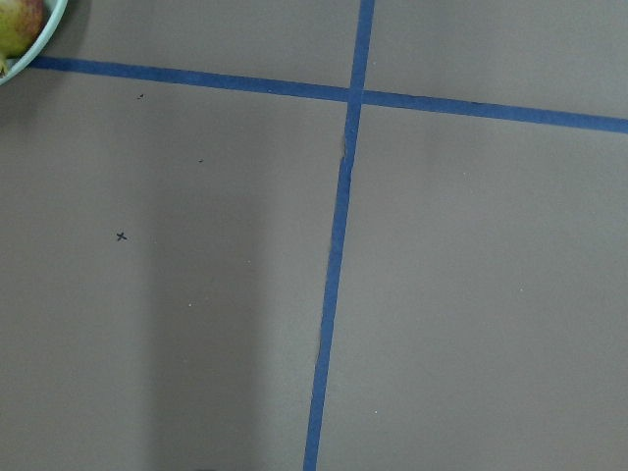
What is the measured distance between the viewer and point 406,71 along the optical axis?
0.329 meters

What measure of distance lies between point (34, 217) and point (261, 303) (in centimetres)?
18.6

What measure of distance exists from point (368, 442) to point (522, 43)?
12.67 inches

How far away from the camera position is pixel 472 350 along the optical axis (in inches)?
13.75

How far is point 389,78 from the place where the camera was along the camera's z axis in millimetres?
330

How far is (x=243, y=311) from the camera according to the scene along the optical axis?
1.152 feet

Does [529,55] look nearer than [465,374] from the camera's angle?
Yes

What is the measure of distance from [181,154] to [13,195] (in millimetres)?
134

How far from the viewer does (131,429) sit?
36.3 centimetres

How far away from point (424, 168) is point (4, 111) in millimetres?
318

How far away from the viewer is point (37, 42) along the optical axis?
0.302 meters

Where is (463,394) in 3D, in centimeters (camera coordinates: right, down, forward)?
(11.5, 12.5, 35.3)

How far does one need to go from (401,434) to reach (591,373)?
0.153 m

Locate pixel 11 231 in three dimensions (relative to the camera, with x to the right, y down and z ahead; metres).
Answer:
(-0.235, -0.002, 0.350)

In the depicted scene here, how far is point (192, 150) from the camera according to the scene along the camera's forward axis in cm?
34.0

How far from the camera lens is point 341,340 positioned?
35.1cm

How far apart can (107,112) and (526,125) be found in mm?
309

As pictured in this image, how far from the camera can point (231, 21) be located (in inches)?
12.96

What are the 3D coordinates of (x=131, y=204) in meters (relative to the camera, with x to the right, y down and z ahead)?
(-0.139, -0.022, 0.345)
